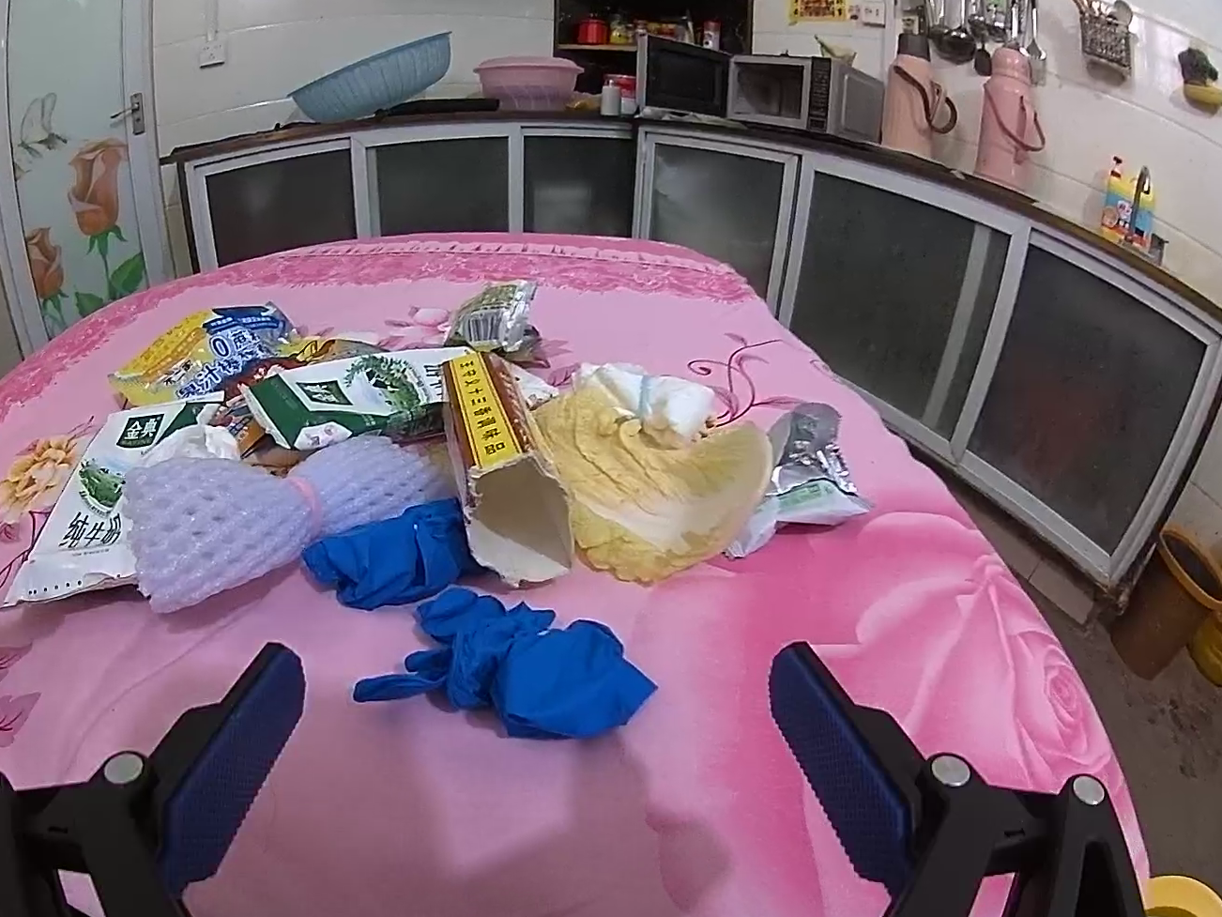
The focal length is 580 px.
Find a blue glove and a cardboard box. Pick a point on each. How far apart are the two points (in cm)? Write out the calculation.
Blue glove: at (400, 560), depth ~ 20.9 cm
Cardboard box: at (515, 505), depth ~ 20.2 cm
Gap in the image plane ~ 4.8 cm
Depth gap = 20.9 - 20.2 = 0.7 cm
Straight-line distance = sqrt(gap in the image plane**2 + depth gap**2) = sqrt(4.8**2 + 0.7**2) = 4.9 cm
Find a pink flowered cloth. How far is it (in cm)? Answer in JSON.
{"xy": [656, 882], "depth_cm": 13.0}
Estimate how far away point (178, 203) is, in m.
1.549
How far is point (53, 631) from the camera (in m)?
0.183
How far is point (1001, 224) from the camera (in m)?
0.774
